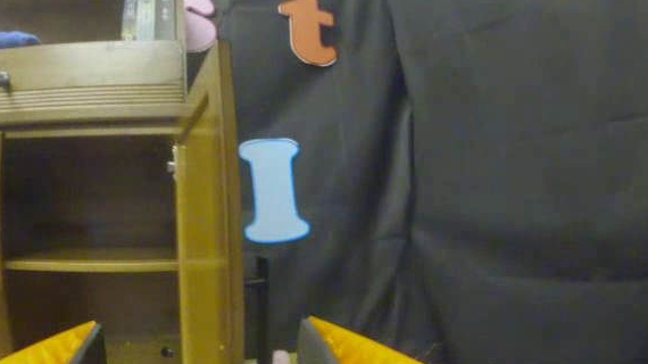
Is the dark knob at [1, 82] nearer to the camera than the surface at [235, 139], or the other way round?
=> the surface at [235, 139]
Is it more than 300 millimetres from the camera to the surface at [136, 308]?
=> yep
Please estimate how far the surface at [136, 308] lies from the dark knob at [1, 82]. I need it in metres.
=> approximately 0.649 metres
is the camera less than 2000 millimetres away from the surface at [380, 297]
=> yep
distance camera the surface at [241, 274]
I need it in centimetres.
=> approximately 23.1 centimetres
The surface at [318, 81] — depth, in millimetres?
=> approximately 1099 millimetres
